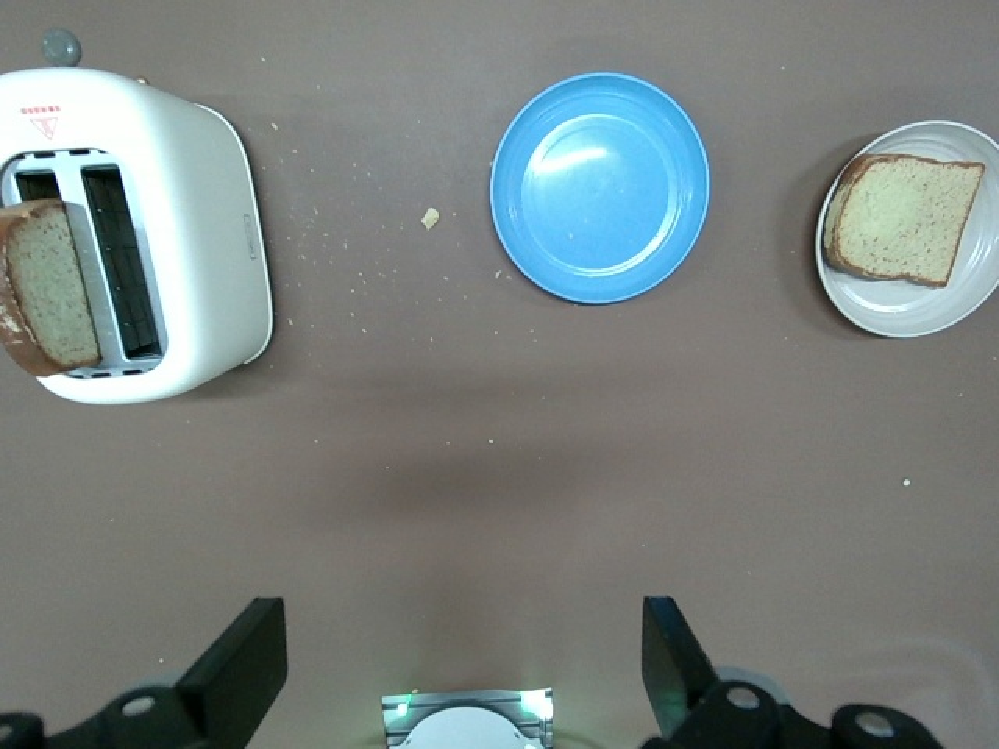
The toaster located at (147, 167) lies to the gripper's left.
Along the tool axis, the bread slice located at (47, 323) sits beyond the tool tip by 212 mm.
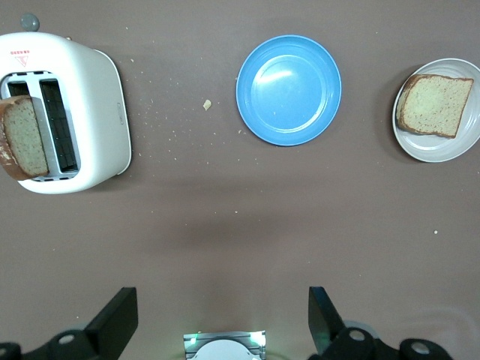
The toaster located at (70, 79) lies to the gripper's left.
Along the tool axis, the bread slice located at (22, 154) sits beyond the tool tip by 211 mm.
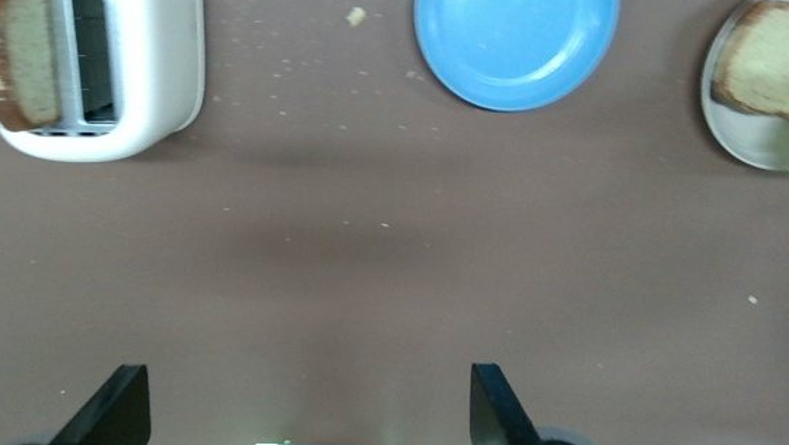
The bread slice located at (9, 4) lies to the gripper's left.
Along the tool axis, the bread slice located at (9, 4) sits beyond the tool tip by 188 mm.
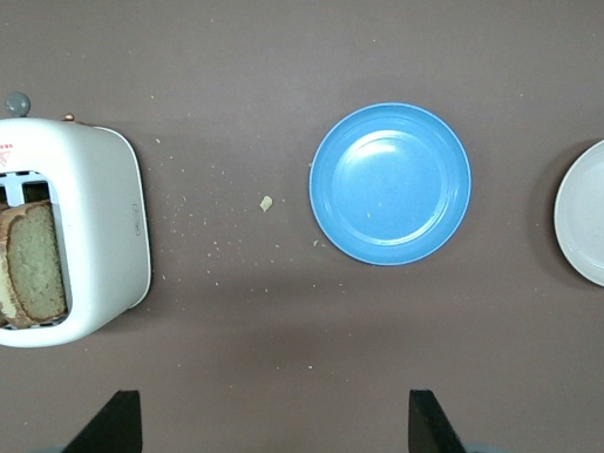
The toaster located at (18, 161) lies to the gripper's left.
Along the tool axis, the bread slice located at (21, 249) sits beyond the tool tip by 226 mm.
